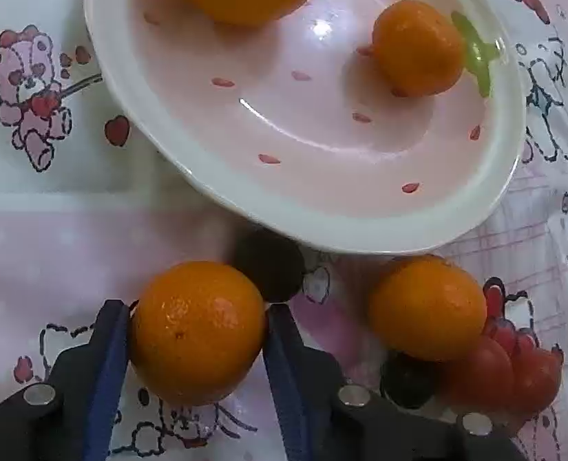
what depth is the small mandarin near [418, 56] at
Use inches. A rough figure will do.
roughly 6 in
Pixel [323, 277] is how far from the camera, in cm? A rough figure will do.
roughly 15 cm
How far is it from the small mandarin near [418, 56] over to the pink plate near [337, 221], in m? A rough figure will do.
roughly 0.08 m
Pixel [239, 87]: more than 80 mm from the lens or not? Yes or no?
yes
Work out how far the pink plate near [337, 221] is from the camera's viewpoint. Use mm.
roughly 133 mm
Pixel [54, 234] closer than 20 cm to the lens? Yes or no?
yes
